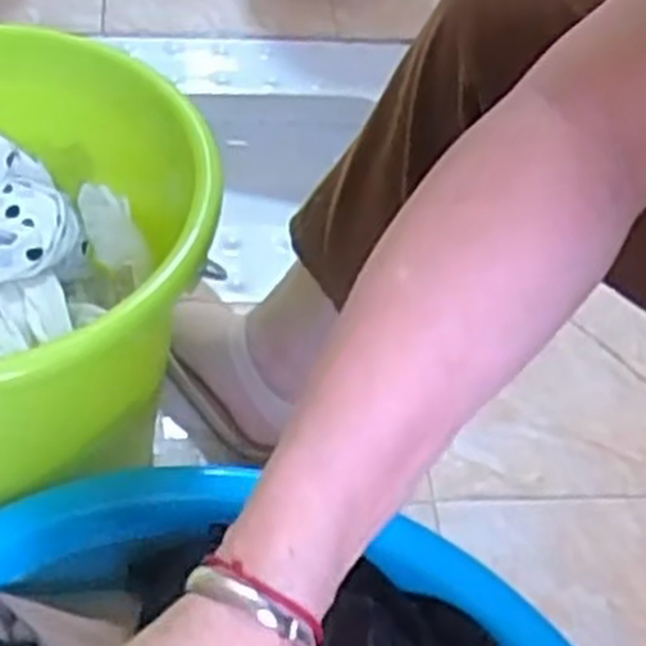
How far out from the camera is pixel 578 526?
827 millimetres

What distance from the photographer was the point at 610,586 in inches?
31.33

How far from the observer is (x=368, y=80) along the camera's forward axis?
3.881ft

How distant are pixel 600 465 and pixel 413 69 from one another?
44.9 centimetres

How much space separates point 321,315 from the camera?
0.747m

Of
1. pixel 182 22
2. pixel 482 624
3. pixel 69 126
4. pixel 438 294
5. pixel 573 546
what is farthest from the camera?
pixel 182 22

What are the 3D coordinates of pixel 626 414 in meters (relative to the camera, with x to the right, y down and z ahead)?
(0.265, 0.077, 0.903)

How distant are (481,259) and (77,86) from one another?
46.2 centimetres

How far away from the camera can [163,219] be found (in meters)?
0.815

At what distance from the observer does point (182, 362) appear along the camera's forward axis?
2.758ft

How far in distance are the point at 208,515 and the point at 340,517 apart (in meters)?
0.326

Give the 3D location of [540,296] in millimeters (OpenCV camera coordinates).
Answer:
(79, -11, 365)

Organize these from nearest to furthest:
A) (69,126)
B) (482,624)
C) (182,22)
(482,624) < (69,126) < (182,22)

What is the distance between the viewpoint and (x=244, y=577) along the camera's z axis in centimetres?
30.8

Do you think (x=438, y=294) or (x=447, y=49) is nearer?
(x=438, y=294)

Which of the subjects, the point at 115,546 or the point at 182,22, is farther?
the point at 182,22

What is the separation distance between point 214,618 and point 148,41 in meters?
0.980

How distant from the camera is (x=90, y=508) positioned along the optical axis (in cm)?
60.4

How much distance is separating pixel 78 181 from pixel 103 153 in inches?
1.31

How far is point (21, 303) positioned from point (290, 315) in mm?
206

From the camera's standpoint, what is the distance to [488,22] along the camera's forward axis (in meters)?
0.497

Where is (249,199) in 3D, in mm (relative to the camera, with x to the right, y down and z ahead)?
(-92, -155, 1209)

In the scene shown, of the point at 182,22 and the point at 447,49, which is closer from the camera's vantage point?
the point at 447,49
